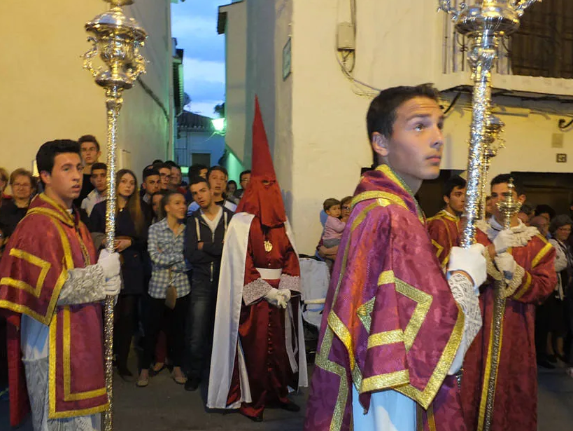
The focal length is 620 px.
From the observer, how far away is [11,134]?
806 centimetres

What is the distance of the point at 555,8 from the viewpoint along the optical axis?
10.1 meters

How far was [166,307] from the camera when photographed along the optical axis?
6.31 metres

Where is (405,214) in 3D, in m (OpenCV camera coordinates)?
(0.40, 0.00, 2.11)

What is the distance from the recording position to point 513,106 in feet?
31.0

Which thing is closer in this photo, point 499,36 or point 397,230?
point 397,230

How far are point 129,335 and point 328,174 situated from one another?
3.77 metres

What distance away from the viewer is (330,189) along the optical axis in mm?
8798

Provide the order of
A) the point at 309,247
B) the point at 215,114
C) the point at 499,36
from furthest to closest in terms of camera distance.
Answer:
the point at 215,114 → the point at 309,247 → the point at 499,36

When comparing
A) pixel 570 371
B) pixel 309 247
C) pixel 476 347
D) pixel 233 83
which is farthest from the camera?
pixel 233 83

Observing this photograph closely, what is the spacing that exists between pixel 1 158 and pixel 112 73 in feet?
17.4

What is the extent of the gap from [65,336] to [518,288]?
285cm

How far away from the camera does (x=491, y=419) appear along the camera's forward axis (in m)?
4.08

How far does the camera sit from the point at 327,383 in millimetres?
2182

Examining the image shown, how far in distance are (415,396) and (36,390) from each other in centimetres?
220

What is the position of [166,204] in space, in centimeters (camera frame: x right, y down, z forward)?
(-122, -10, 629)

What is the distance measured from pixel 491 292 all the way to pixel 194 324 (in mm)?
2970

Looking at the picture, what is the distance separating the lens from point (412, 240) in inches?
81.4

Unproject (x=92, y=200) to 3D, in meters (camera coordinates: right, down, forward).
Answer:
(-2.07, -0.16, 6.58)

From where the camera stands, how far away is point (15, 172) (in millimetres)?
6242

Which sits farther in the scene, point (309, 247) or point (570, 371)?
point (309, 247)

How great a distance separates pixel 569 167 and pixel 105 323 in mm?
8303
